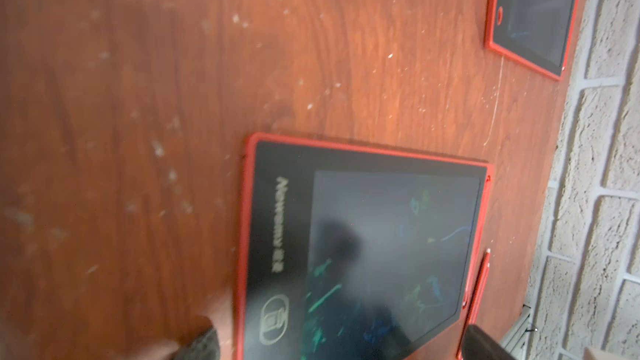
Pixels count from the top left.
How far are the pincers' tips from the tablet at (361,222)? Report lengths in cm. Leave out the unit.
5.1
